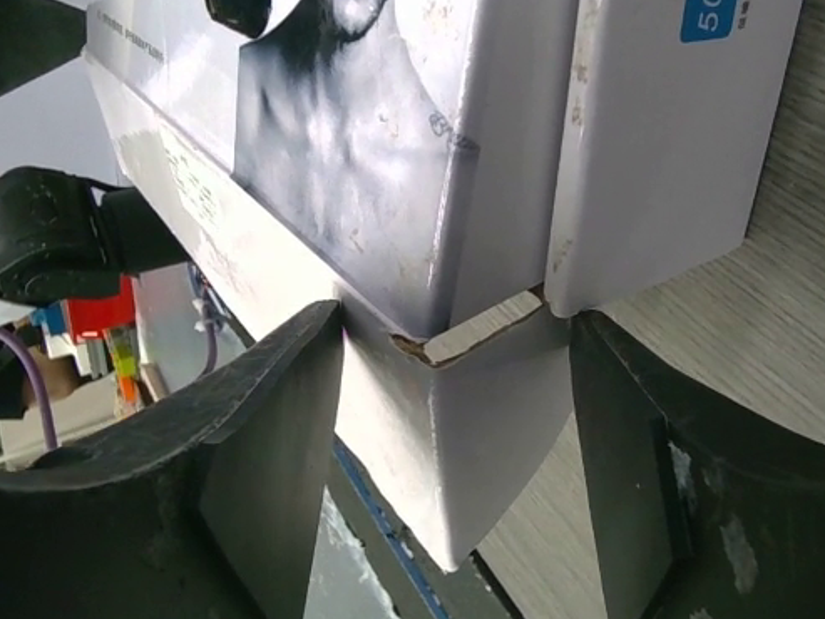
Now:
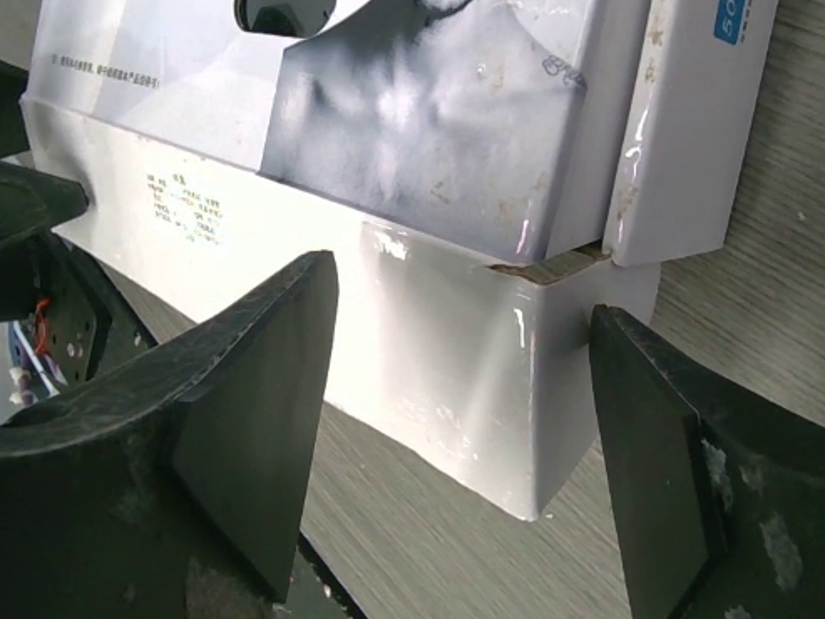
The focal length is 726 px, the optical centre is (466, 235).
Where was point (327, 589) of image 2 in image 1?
hidden
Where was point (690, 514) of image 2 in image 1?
on the gripper
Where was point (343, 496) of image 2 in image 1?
hidden
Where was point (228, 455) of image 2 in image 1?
on the gripper
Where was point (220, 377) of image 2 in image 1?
on the gripper
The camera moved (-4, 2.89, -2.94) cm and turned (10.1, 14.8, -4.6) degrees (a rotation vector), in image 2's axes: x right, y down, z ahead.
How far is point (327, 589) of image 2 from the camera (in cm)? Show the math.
In image 1: hidden, so can't triangulate
Depth ≈ 32.0 cm
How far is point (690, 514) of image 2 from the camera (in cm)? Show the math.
In image 1: it moves with the camera, so can't triangulate
Depth ≈ 8.1 cm
